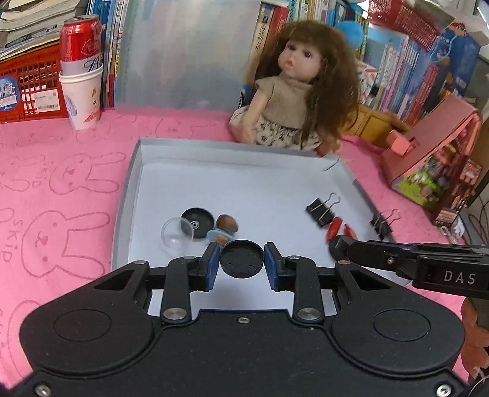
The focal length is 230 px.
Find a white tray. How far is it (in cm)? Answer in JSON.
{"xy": [244, 180], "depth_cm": 29.3}
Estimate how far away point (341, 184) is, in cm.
33.2
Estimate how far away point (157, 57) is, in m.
0.33
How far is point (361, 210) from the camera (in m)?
0.29
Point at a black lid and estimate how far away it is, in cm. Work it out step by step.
Position in the image: (241, 260)
Edges: (242, 239), (242, 278)
Apparent span = 278 - 239 = 39 px
Real span ≈ 2.9 cm
Distance = focal length · real span / apparent span = 230 · 2.9 / 39 = 17.1 cm
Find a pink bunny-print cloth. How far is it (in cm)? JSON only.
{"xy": [61, 183], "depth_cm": 21.3}
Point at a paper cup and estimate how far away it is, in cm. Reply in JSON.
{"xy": [82, 97], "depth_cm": 26.1}
